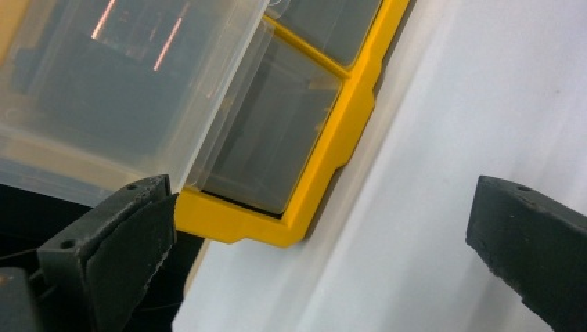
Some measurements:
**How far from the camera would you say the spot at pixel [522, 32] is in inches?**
6.1

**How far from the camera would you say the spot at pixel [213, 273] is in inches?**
14.2

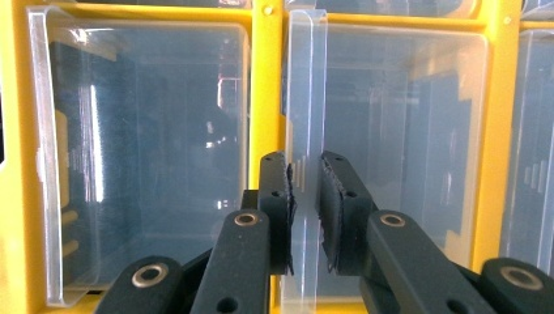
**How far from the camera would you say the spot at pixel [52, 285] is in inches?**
4.5

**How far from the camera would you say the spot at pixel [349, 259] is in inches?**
3.0

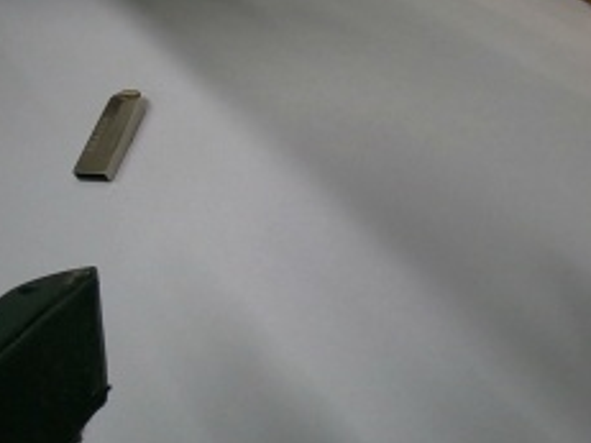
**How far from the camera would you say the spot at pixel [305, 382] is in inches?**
5.3

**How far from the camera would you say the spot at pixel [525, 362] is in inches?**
5.0

